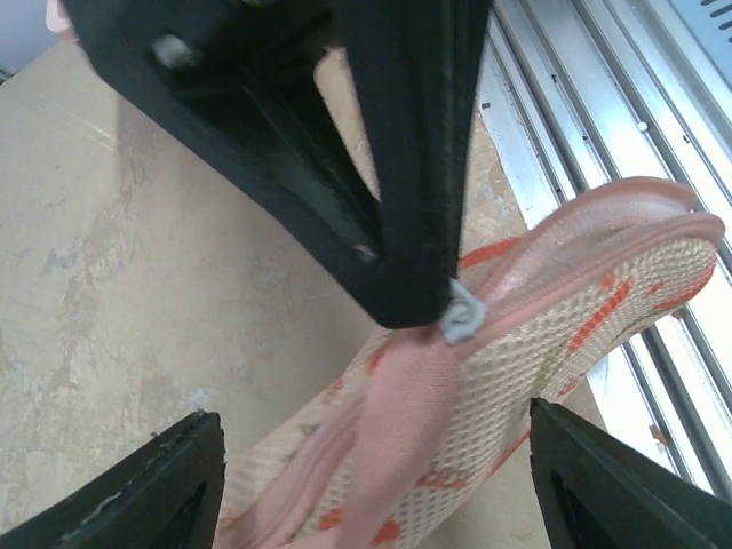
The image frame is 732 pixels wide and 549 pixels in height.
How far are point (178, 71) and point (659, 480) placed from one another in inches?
3.80

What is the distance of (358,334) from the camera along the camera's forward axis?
0.307 meters

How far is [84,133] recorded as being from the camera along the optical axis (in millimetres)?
540

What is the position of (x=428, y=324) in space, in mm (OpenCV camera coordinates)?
(12, 9, 88)

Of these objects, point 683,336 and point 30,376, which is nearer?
point 683,336

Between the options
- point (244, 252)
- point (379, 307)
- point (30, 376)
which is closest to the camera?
point (379, 307)

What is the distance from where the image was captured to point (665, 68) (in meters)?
0.273

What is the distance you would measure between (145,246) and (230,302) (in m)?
0.131

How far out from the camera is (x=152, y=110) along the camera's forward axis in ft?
0.257

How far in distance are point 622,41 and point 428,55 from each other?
305mm

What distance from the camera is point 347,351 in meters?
0.307

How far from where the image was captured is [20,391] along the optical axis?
1.459ft

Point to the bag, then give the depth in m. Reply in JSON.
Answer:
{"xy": [549, 309], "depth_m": 0.093}

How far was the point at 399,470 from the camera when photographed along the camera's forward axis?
0.096 m

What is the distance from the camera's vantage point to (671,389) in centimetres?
23.0

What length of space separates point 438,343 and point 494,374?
0.015 m

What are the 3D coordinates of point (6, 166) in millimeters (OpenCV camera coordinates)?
(-490, -149, 600)

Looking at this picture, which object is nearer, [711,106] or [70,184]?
[711,106]
